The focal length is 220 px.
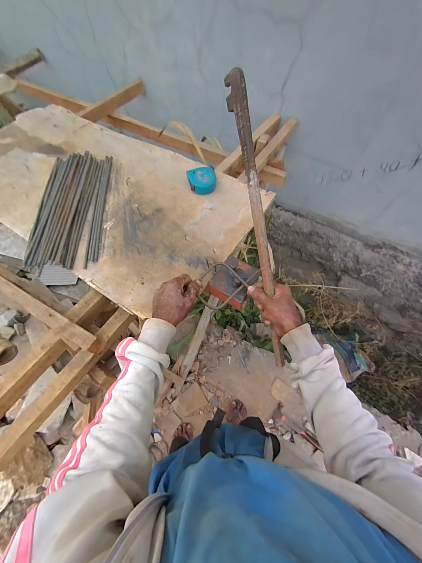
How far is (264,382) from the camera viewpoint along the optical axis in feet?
4.403

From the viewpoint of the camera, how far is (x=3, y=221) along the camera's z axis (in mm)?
632

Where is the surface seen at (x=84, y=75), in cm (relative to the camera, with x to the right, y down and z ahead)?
(-77.2, -125.4, 135.7)

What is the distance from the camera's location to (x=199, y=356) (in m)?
1.399

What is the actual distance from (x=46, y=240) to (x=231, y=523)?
666mm

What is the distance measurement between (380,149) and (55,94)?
1.657 m

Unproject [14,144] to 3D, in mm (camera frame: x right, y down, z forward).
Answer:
(-716, -500, 810)

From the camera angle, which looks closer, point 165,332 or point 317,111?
point 165,332

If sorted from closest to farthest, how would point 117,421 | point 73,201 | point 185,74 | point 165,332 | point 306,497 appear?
point 306,497
point 117,421
point 165,332
point 73,201
point 185,74

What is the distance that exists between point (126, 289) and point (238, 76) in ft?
1.497

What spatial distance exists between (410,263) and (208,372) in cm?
130.3

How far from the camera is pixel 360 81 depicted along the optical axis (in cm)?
77.1

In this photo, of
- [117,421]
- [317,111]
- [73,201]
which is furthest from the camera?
[317,111]

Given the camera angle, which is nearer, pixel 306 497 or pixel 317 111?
pixel 306 497

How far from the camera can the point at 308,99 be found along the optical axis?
0.894m

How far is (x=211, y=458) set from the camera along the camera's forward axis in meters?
0.312

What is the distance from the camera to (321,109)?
2.945 feet

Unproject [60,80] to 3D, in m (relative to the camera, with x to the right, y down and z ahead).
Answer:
(-1.002, -1.338, 1.481)

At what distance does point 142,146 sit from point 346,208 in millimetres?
1033

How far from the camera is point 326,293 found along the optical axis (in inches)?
58.09

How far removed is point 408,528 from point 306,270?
1562 mm

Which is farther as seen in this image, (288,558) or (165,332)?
(165,332)

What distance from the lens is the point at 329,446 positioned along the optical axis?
1.207ft
